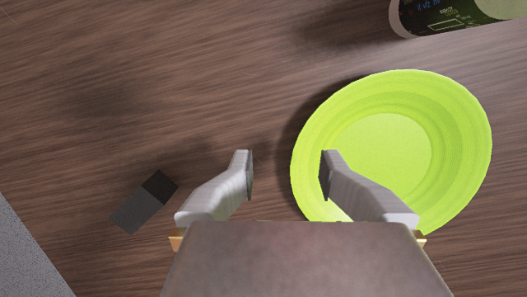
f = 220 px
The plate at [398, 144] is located 12.2 centimetres from the end effector's fingertips.
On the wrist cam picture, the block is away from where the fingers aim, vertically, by 6.1 centimetres down.
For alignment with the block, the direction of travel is left.
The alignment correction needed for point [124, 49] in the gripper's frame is 13.7 centimetres to the left and 6.2 centimetres up.
